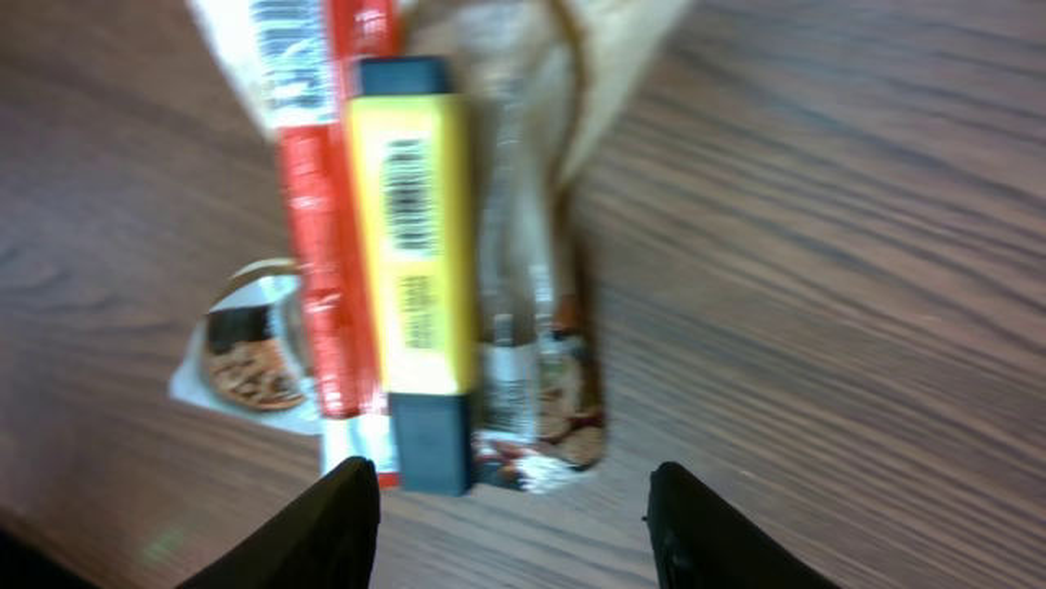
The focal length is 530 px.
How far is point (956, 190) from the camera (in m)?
0.137
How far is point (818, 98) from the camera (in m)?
0.140
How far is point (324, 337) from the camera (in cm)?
14.8
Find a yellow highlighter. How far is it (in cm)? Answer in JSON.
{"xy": [404, 121], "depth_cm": 11.7}
